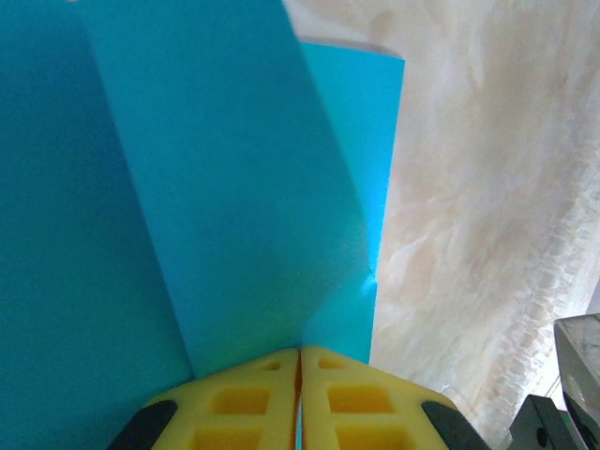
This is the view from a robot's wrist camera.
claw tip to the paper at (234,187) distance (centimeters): 5.1
